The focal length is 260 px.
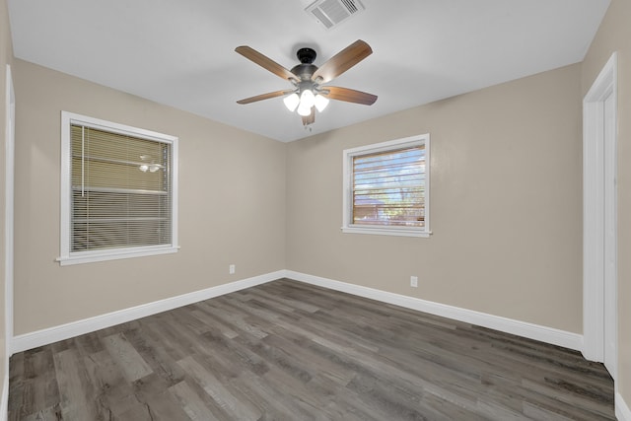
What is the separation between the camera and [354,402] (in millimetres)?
1739

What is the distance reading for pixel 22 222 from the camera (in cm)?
233

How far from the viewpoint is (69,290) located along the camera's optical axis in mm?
2588

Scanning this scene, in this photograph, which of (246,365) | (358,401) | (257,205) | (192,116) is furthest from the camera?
(257,205)

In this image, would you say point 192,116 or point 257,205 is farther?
point 257,205

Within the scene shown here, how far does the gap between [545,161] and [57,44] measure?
14.4ft

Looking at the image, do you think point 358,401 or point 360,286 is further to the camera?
point 360,286

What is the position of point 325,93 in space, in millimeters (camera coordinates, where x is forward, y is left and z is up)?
(2334, -92, 1045)

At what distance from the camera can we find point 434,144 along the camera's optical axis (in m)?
3.19

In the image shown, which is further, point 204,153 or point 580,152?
point 204,153

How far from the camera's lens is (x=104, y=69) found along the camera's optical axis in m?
2.48

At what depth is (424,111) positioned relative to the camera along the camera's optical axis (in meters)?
3.26

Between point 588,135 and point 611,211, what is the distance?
2.14 feet

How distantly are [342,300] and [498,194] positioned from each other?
7.50ft

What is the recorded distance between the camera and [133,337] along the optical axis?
2.59m

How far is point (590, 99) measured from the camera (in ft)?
6.99

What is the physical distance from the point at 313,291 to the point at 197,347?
1.94m

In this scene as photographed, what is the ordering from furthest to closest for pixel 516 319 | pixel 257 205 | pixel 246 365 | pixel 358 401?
pixel 257 205, pixel 516 319, pixel 246 365, pixel 358 401

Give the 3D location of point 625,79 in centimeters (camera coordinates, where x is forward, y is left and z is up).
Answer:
(154, -182, 77)

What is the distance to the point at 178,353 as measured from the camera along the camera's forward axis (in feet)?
7.60

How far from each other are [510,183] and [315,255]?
2.84 m

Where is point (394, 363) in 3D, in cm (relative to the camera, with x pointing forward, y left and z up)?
(218, -66, -127)

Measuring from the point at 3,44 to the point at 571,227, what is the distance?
4.40 meters
